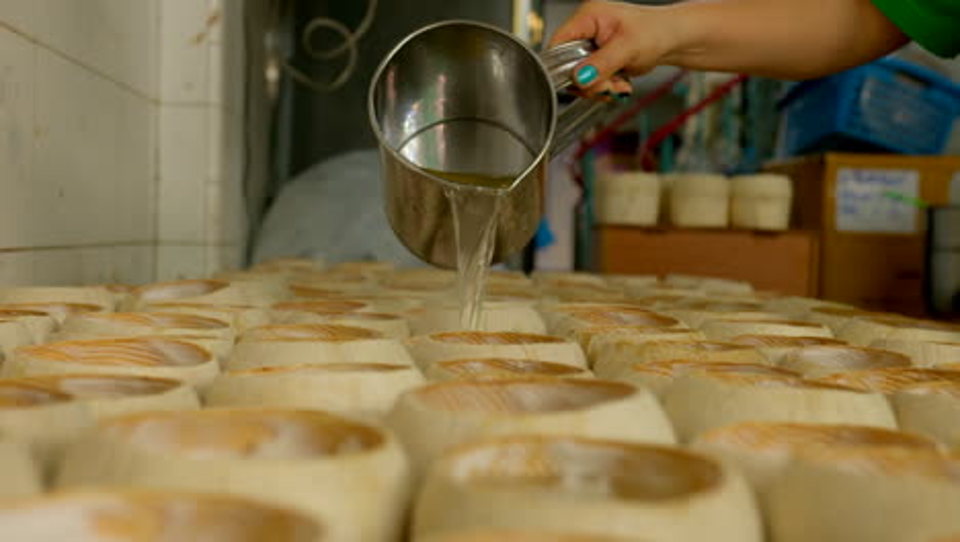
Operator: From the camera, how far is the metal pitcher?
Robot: 1.033 m or so.
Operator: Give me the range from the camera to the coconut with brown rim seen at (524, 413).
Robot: Looks like 0.656 m.
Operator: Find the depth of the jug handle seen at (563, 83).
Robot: Estimated at 1.040 m.
